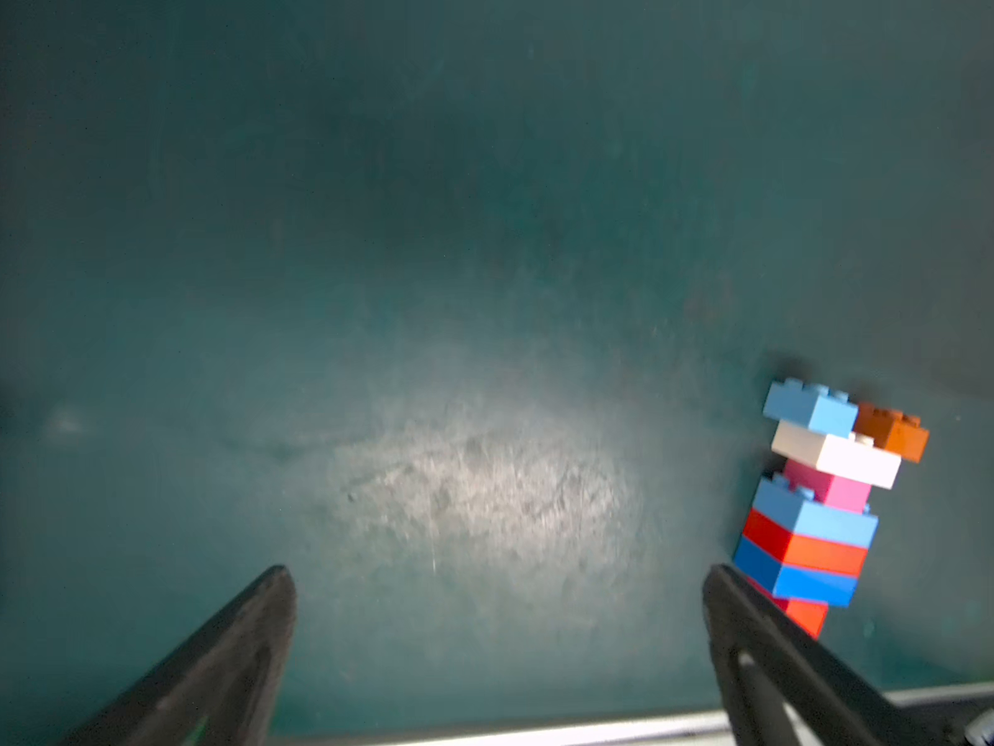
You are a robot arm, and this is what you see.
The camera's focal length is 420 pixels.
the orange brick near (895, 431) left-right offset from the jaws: 23.6 cm to the right
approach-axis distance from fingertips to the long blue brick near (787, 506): 12.4 cm
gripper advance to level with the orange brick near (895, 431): 14.2 cm
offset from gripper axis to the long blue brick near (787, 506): 17.2 cm to the right and 9.5 cm down
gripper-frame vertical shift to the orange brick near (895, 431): 5.7 cm down
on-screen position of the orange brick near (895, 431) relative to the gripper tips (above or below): above
